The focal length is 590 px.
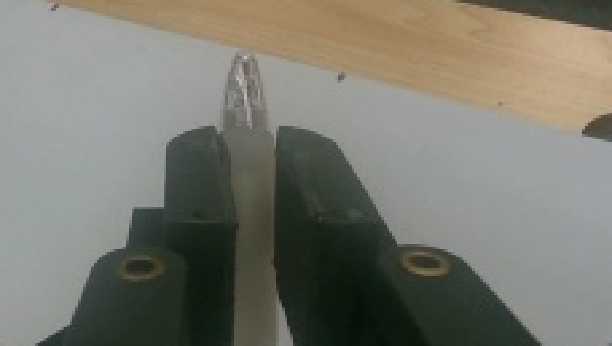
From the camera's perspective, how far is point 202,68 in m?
0.339

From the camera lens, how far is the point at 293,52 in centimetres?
37.4

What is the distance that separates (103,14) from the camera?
36.5cm

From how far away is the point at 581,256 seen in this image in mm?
276

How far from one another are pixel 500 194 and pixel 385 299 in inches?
9.15

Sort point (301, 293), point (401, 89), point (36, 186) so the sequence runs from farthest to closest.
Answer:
point (401, 89)
point (36, 186)
point (301, 293)

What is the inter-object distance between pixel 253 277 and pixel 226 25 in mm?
317

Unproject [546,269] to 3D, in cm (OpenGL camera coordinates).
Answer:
(10.2, -4.2, -27.2)

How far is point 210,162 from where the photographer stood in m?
0.096

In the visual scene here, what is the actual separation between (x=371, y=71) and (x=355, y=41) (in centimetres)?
2.6

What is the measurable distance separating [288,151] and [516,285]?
0.651ft

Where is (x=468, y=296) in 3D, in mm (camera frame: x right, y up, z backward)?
(18, -14, -72)

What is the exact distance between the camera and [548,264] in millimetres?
274

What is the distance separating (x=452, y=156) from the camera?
305mm

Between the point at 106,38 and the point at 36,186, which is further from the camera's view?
the point at 106,38

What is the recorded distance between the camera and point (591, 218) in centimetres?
28.6

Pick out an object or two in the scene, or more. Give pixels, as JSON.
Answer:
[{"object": "clear-barrelled pen", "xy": [248, 223]}]

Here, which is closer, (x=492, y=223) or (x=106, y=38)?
(x=492, y=223)
